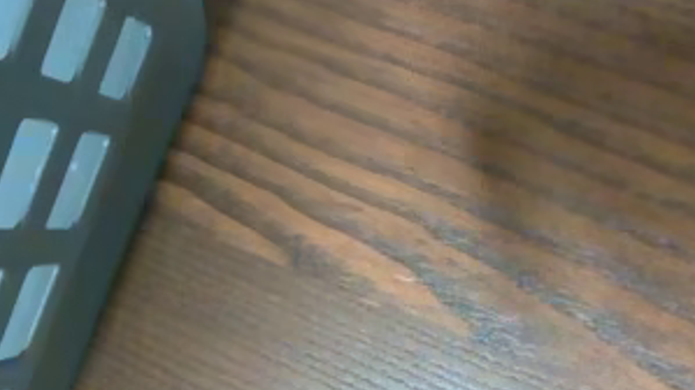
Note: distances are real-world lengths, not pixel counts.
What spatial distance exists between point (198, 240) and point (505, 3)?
12.0cm

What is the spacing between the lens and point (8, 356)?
0.655 ft

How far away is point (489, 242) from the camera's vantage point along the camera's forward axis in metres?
0.21

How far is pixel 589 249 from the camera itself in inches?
8.03

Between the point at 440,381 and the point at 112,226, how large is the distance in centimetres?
10.7

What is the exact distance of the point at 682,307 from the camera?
0.19 metres

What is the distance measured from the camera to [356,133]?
0.757 ft

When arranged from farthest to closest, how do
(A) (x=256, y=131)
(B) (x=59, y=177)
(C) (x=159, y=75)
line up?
(A) (x=256, y=131)
(C) (x=159, y=75)
(B) (x=59, y=177)

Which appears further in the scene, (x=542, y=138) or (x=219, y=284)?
(x=219, y=284)

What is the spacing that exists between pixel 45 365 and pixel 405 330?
103mm

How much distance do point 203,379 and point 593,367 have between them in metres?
0.12

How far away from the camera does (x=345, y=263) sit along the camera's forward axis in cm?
22.8

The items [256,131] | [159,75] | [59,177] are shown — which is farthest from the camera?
[256,131]

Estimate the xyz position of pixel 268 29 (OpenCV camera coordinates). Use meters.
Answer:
(-0.025, -0.053, 0.245)

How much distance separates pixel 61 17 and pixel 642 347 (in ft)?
0.54

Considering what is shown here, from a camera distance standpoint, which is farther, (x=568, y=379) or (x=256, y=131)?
(x=256, y=131)

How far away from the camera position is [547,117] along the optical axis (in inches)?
8.33

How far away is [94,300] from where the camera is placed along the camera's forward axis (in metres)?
0.24

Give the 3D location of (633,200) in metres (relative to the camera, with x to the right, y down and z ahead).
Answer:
(0.079, 0.002, 0.201)

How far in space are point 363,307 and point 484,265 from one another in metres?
0.04

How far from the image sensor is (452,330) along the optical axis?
0.21 metres

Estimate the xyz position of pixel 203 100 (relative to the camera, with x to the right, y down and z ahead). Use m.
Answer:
(-0.046, -0.030, 0.250)

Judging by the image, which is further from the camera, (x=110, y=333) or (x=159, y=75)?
(x=110, y=333)
